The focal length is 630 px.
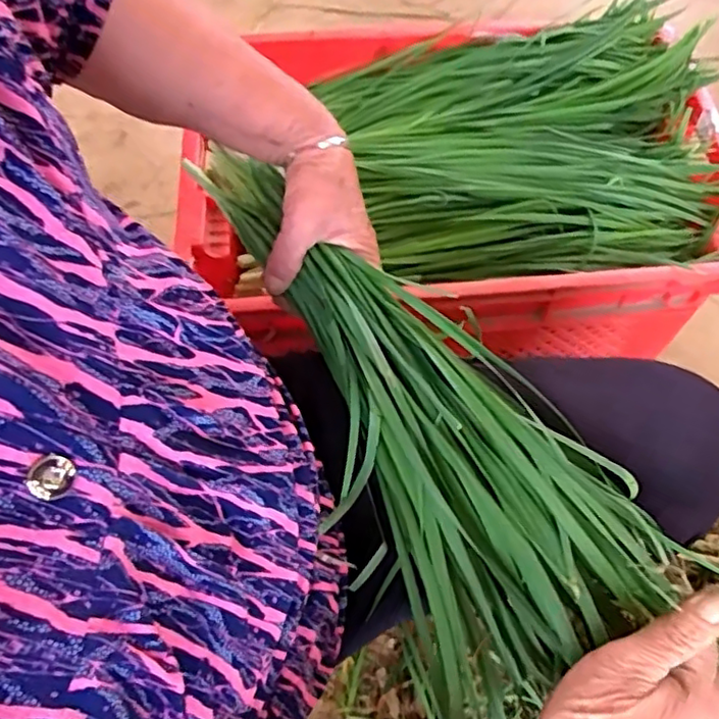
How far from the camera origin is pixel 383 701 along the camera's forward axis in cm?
68.7

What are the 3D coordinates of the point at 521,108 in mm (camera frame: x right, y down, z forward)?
(197, -292, 782)

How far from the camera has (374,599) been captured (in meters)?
0.408

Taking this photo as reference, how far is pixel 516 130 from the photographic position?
0.759m

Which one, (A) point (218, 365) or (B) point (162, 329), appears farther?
(A) point (218, 365)

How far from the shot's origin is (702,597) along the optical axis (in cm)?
27.2

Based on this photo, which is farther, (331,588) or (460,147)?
(460,147)

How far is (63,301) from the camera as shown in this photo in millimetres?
236

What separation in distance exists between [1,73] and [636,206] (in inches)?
25.33

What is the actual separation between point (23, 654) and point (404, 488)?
0.747 ft

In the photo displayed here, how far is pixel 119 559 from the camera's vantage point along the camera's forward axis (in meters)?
0.227

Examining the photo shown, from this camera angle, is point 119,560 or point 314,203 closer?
point 119,560

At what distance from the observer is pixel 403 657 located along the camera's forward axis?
0.719 metres

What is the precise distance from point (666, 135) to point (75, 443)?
76.7 centimetres

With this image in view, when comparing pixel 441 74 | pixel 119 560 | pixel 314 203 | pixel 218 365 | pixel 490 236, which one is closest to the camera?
pixel 119 560

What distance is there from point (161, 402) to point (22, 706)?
11.7 cm

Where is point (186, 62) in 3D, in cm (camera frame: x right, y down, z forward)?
(-10.7, -18.3, 43.8)

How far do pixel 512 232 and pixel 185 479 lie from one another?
1.744 ft

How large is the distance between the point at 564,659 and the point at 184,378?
237 mm

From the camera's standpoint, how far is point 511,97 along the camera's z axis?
789 mm

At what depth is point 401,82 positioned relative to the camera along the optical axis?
865mm

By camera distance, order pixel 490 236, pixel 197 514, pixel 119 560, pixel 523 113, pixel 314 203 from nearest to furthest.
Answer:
pixel 119 560 < pixel 197 514 < pixel 314 203 < pixel 490 236 < pixel 523 113

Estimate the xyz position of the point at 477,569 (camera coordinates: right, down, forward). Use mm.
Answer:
(70, 124, 349)
